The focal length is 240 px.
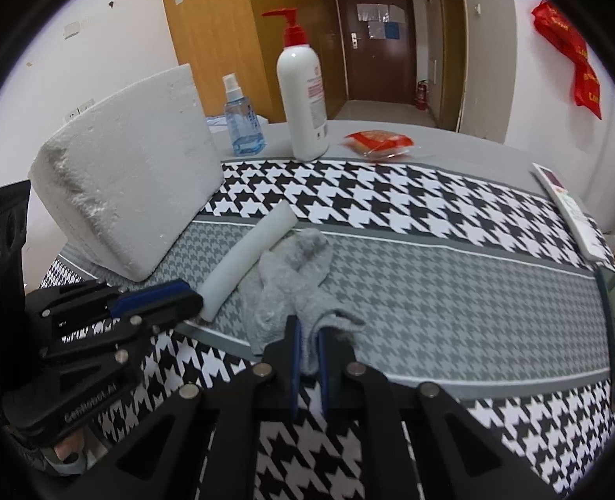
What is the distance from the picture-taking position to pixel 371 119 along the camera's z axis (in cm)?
242.3

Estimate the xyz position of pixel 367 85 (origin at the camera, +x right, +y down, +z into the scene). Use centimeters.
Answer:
(87.6, -244.7, 287.4)

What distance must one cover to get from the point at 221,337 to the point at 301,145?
0.23 meters

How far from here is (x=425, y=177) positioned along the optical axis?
0.24 metres

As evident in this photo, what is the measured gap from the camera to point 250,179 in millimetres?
279

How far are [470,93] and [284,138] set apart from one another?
1.72 metres

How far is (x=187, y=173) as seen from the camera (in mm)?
220

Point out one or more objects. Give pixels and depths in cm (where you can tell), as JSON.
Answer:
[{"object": "remote", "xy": [573, 213]}, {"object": "blue spray bottle", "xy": [240, 120], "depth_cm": 29.6}, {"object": "tube", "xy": [249, 260], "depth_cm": 16.8}]

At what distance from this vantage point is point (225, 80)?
0.25 m

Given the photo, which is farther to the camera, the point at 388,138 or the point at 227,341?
the point at 388,138

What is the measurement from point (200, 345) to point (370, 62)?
12.509 feet

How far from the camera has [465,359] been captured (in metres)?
0.11

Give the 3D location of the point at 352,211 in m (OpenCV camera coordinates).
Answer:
(0.041, -0.035, 0.213)

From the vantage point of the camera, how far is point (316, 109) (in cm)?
24.6

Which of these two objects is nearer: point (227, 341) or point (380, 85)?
point (227, 341)

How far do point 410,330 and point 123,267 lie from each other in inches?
9.16

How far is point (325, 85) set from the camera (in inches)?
81.63

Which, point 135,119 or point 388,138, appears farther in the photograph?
point 388,138
